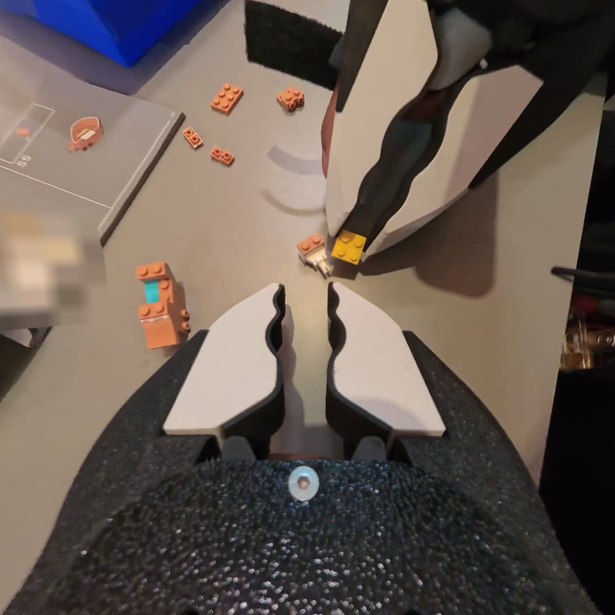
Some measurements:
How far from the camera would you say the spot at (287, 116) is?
0.201m
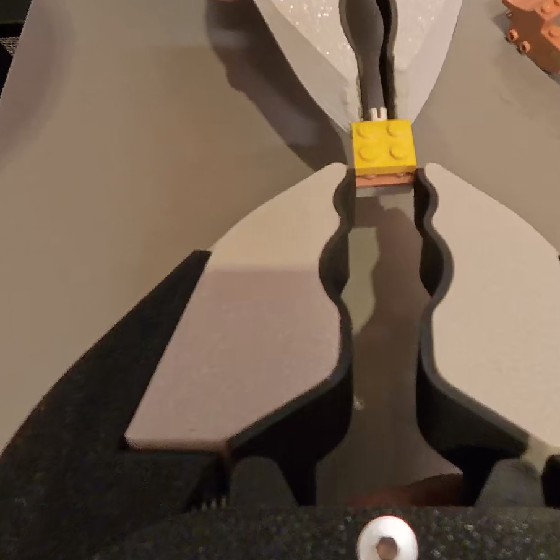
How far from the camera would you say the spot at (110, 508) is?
0.066m
